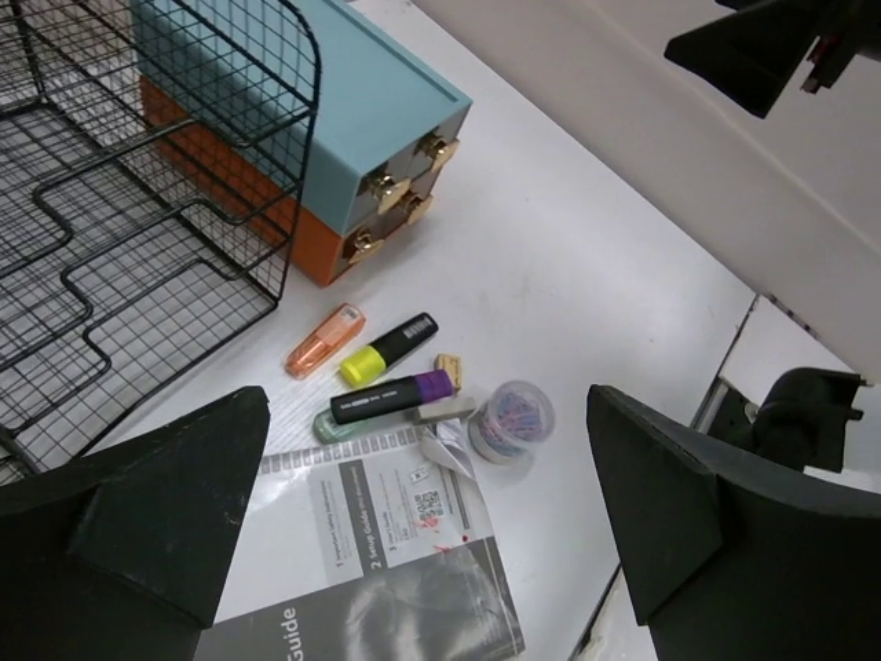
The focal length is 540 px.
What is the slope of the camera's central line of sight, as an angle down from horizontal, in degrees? about 53°
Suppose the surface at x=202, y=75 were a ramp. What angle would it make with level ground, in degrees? about 87°
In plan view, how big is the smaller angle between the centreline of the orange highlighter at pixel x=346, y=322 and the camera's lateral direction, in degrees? about 55°
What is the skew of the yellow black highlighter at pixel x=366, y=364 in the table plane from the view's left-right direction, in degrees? about 46°
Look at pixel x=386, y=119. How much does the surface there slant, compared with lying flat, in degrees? about 1°
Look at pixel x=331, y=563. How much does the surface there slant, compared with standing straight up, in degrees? about 89°
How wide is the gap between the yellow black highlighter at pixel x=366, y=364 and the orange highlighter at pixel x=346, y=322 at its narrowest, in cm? about 1.4 cm
